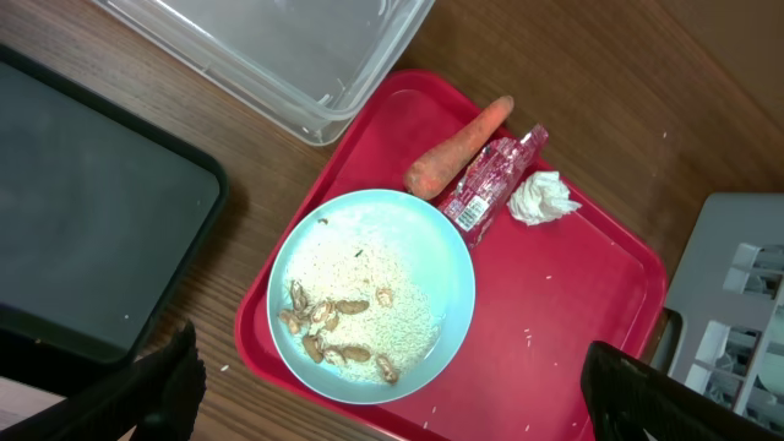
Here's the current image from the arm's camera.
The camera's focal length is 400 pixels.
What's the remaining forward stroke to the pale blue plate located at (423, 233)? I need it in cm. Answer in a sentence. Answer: Only counting the approach direction, the pale blue plate located at (423, 233) is forward of the fingertip plane by 25.2 cm.
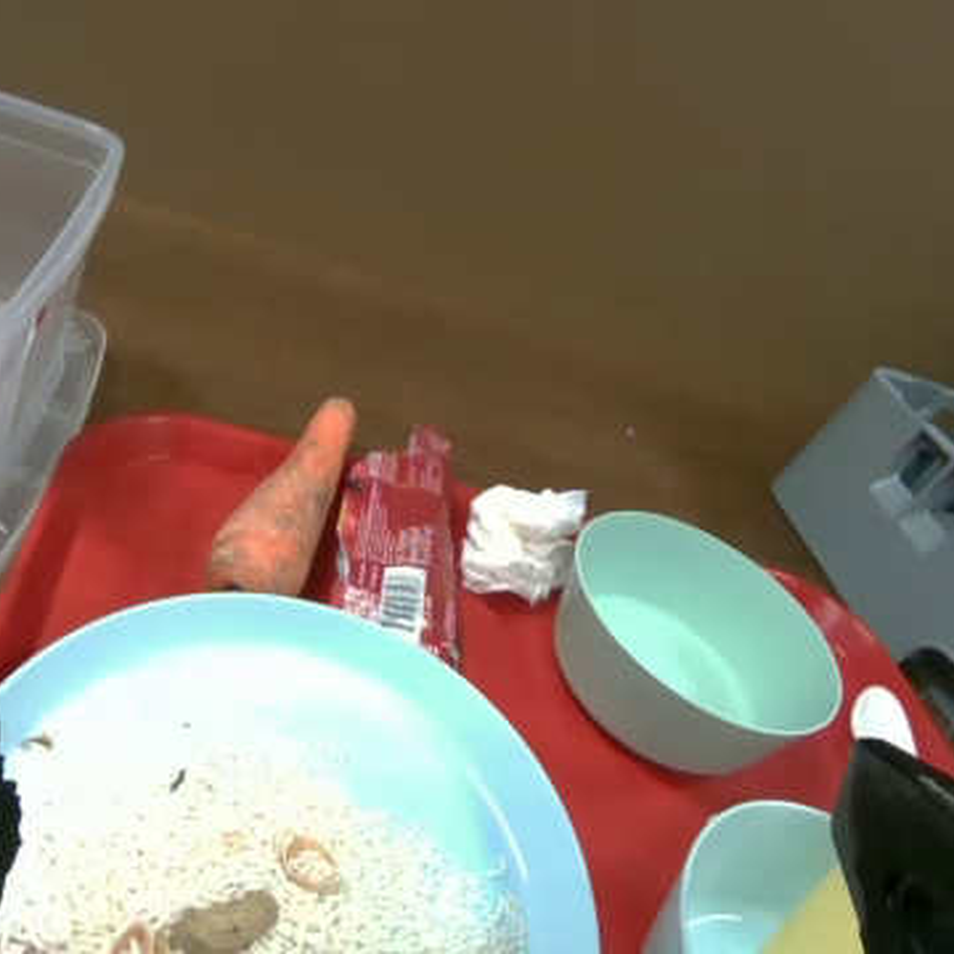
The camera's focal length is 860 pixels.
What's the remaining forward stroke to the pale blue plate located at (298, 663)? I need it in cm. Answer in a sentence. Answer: Only counting the approach direction, the pale blue plate located at (298, 663) is forward of the fingertip plane by 16.7 cm.
